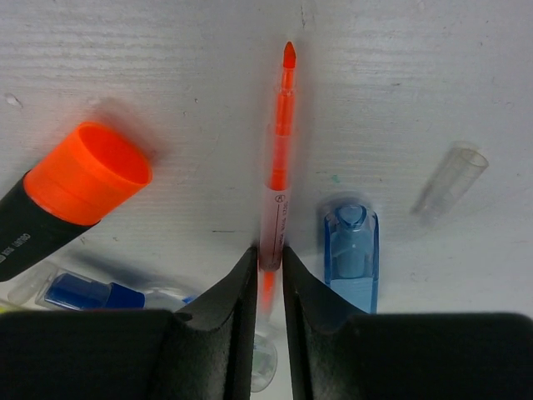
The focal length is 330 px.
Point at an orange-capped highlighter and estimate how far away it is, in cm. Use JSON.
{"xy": [95, 170], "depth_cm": 9.5}
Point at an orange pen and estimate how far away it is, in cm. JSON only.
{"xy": [278, 185], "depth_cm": 11.5}
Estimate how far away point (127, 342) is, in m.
0.03
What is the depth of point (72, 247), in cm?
14.6
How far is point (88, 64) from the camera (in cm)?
8.9
